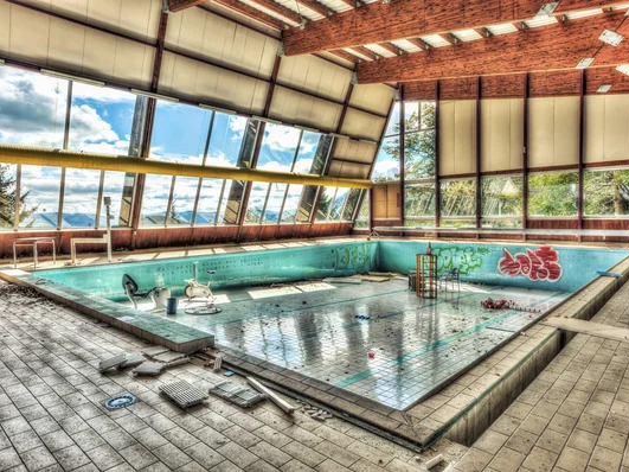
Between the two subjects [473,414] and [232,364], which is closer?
[473,414]

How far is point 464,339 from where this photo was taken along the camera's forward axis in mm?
5838

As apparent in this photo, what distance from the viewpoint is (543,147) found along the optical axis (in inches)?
467

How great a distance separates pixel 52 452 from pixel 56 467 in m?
0.16

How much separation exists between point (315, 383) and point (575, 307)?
11.1 feet

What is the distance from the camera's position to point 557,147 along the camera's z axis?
11608 millimetres

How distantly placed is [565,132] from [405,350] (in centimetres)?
975

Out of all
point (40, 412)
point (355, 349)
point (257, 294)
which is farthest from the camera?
point (257, 294)

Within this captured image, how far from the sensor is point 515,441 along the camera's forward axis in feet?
6.83

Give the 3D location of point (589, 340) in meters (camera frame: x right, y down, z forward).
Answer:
(2.55, 0.97, 3.67)

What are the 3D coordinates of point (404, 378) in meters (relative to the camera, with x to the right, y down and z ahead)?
(0.96, 1.53, 4.24)

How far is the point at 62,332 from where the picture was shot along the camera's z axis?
13.2ft

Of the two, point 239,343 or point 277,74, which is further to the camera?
point 277,74

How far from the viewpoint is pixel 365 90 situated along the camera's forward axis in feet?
44.4

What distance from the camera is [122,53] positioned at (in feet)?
27.4

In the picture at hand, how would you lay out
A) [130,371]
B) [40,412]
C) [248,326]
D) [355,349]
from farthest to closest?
[248,326]
[355,349]
[130,371]
[40,412]

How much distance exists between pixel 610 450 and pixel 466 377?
1057 mm

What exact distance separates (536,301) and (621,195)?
15.2 feet

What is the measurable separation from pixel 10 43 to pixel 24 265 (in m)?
4.17

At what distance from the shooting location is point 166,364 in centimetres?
320

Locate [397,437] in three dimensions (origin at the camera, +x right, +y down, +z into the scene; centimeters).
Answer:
(46, 112, 220)

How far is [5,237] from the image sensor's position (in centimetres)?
843

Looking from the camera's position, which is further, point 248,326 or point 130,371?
point 248,326
